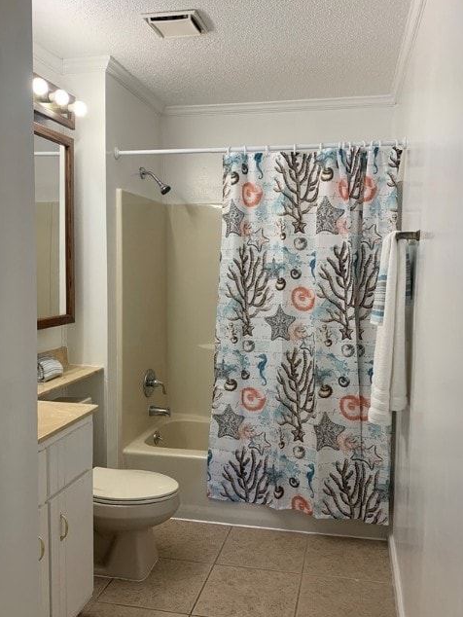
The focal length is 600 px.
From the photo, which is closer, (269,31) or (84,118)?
(269,31)

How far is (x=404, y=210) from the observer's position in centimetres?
288

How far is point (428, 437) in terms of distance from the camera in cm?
182

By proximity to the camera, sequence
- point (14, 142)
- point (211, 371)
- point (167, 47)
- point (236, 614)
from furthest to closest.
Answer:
point (211, 371)
point (167, 47)
point (236, 614)
point (14, 142)

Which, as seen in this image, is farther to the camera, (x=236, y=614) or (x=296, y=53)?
(x=296, y=53)

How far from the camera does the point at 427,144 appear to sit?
6.63 feet

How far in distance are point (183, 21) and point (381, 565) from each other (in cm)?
268

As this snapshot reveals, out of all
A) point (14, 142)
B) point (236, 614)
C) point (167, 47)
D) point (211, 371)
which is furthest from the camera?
point (211, 371)

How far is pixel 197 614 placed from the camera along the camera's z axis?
2458 mm

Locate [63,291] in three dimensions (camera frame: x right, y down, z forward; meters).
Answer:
(-0.88, -0.09, 3.12)

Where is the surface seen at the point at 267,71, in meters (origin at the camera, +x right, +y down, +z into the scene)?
(0.19, -1.29, 3.28)

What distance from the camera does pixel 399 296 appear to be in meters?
2.37

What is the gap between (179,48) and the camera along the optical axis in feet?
9.71

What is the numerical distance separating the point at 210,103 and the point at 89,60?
1018mm

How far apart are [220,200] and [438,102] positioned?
2.35m

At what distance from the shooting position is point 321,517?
3.13 metres

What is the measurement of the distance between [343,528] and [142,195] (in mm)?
2289

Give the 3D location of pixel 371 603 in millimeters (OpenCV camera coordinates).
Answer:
(601, 1272, 2560)

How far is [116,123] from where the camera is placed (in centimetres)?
335

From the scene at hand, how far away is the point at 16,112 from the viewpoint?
1.38 metres

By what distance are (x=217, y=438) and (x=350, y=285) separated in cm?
109

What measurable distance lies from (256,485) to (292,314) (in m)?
0.95

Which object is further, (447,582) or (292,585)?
(292,585)
